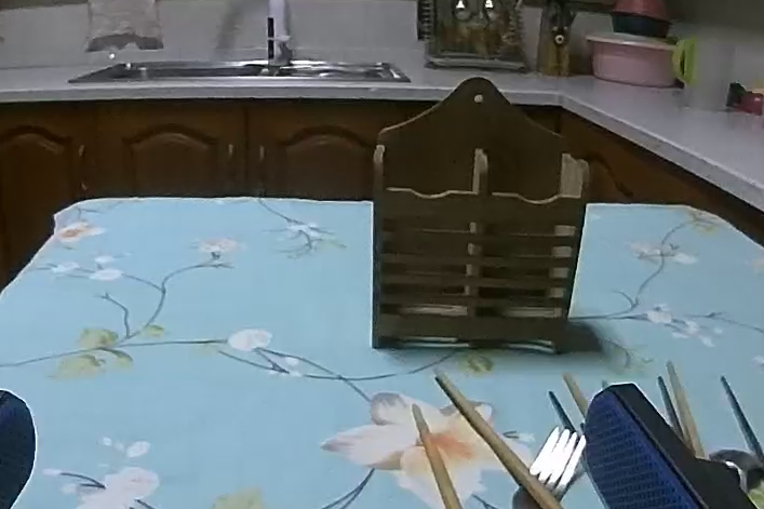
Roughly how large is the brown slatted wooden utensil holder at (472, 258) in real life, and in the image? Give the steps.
Real size ≈ 19.1 cm
Edges: (475, 342), (483, 79)
Apparent size = √((483 − 475)² + (342 − 79)²) = 263 px
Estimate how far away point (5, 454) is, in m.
0.094
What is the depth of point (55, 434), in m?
0.352
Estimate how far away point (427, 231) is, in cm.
44.1
